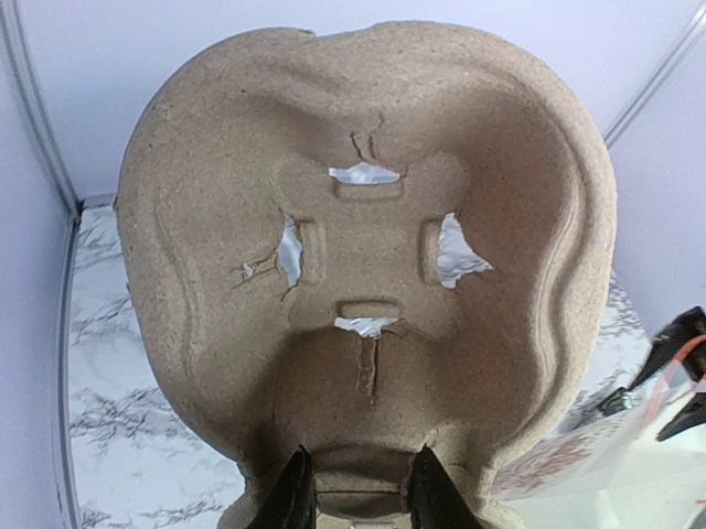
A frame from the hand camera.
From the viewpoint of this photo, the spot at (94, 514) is 302 mm away.
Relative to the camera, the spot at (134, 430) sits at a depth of 375 mm.
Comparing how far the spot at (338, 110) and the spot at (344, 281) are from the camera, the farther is the spot at (344, 281).
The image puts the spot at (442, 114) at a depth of 65 mm.
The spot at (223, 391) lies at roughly 84 mm from the camera.
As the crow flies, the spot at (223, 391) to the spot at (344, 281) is 45 mm.
